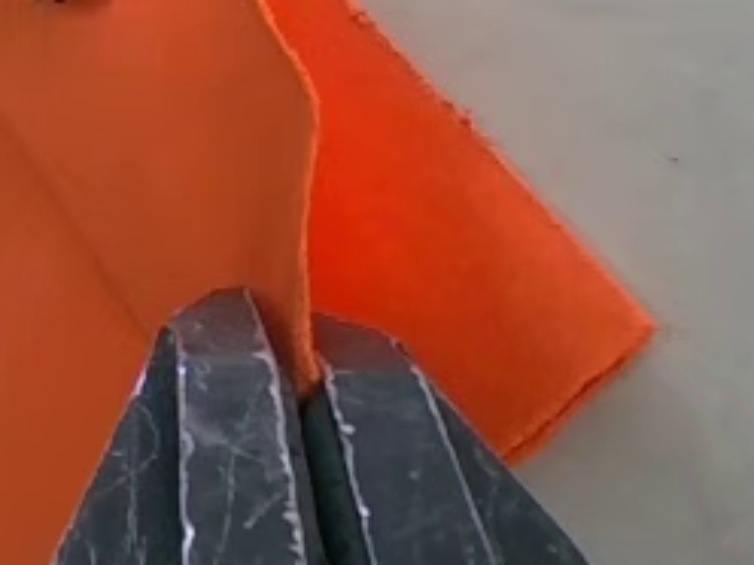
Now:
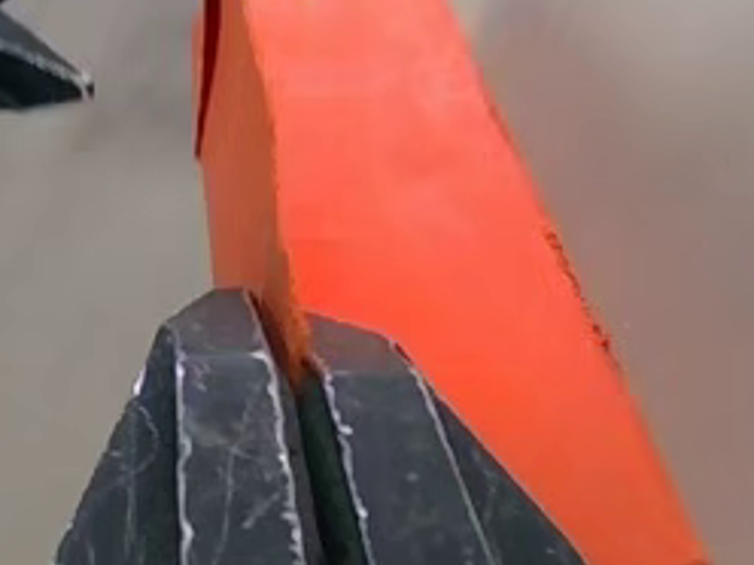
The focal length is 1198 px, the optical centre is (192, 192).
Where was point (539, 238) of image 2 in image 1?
moved
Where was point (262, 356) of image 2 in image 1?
on the gripper
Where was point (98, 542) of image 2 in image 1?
on the gripper
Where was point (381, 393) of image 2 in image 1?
on the gripper
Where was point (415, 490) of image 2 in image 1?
on the gripper
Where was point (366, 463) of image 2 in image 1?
on the gripper
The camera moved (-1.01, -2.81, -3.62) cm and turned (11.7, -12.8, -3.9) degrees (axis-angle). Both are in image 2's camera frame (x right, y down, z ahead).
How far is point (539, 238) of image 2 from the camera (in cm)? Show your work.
Match in image 1: it moved, so can't triangulate
Depth by eye: about 15.0 cm
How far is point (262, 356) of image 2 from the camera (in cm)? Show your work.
Match in image 1: it moves with the camera, so can't triangulate
Depth by eye: about 7.9 cm
